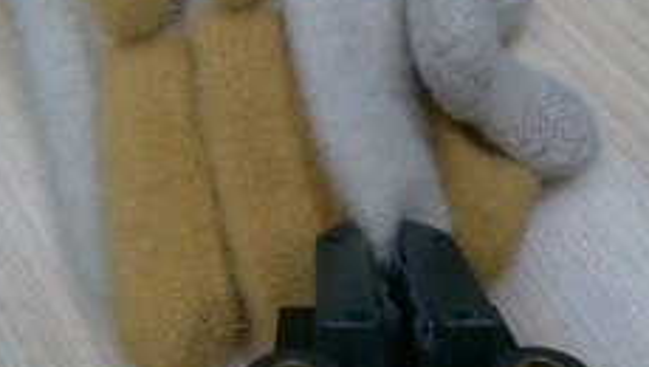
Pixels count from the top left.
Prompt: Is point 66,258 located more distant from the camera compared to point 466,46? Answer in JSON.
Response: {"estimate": true}

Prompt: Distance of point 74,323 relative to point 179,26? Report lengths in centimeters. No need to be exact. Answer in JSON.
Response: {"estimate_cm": 6}

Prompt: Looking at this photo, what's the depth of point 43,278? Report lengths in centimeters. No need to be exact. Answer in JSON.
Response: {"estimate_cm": 12}

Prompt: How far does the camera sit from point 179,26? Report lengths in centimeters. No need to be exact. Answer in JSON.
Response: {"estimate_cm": 12}

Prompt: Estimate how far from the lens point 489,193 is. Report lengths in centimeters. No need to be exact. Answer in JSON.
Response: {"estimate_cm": 10}

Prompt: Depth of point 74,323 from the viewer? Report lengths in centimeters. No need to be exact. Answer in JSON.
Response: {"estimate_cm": 12}

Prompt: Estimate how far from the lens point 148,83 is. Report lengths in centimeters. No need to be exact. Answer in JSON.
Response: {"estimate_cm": 11}

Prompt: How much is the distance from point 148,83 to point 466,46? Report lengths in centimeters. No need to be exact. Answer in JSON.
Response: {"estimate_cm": 6}

